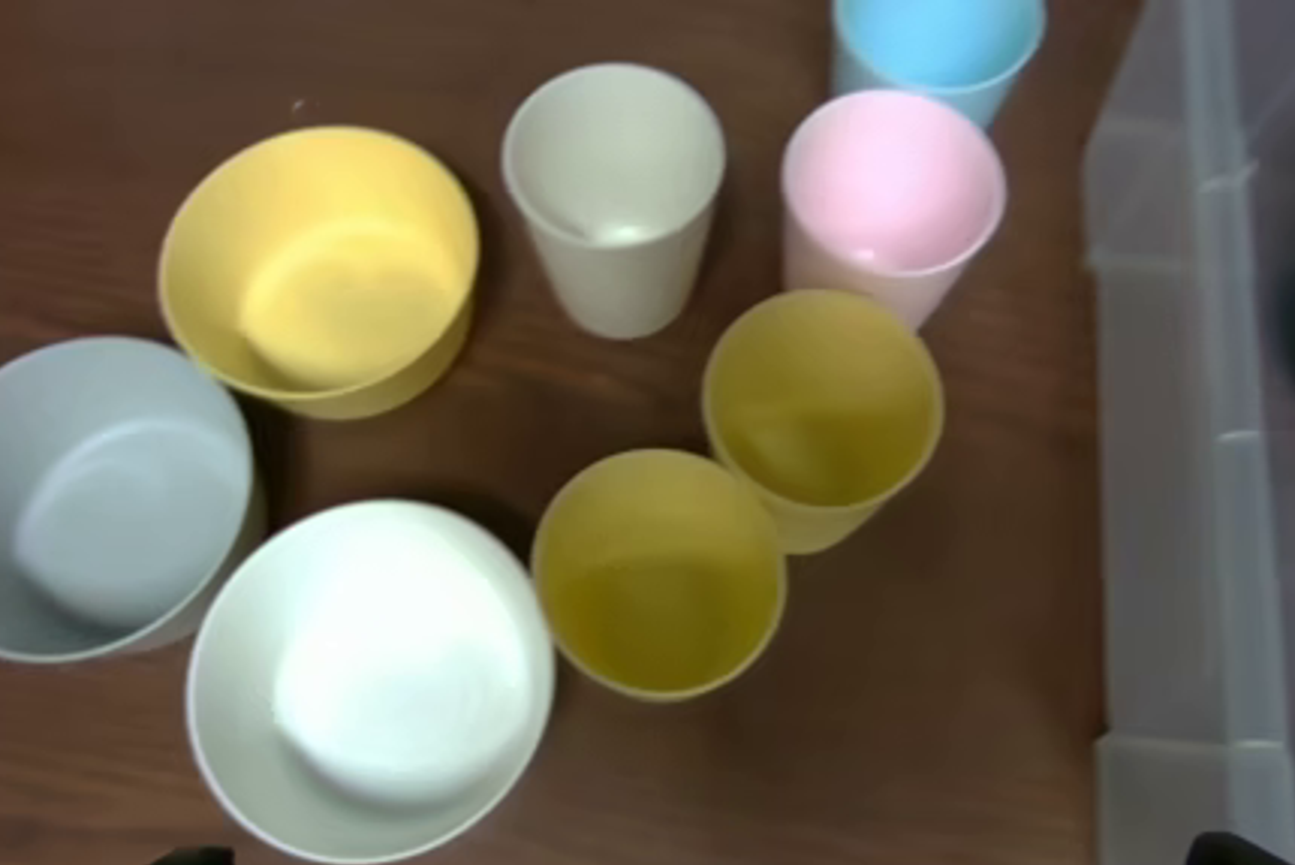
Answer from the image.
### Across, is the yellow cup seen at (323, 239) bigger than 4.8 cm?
yes

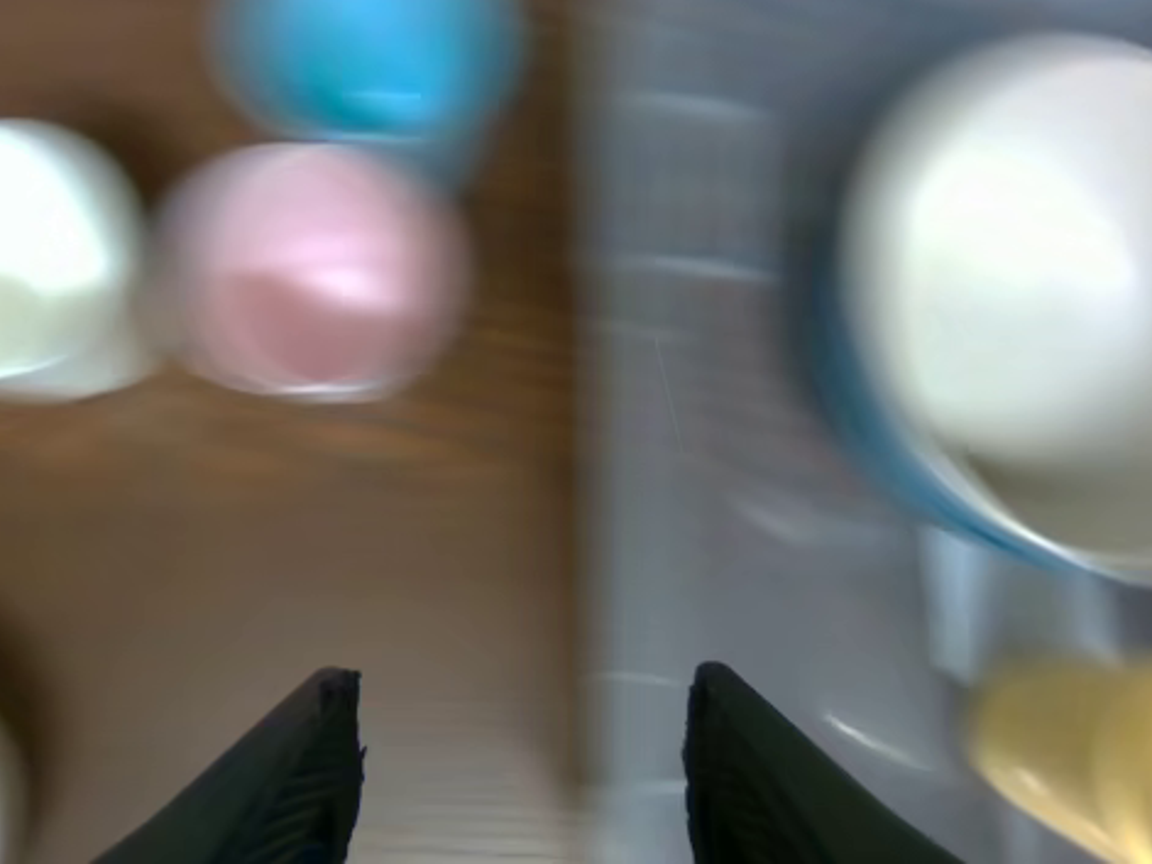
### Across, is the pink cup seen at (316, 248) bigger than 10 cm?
no

